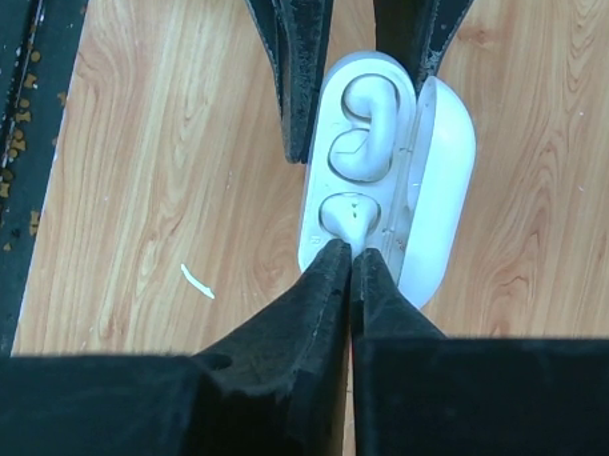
the white charging case at (417,194) horizontal side vs hand: right
the earbud at (363,147) left/right from fingers (cm): right: 0.3
fingers to the earbud at (363,147) forward along the approach axis (cm): 1.6
the white charging case at (417,194) camera depth (cm): 13.3
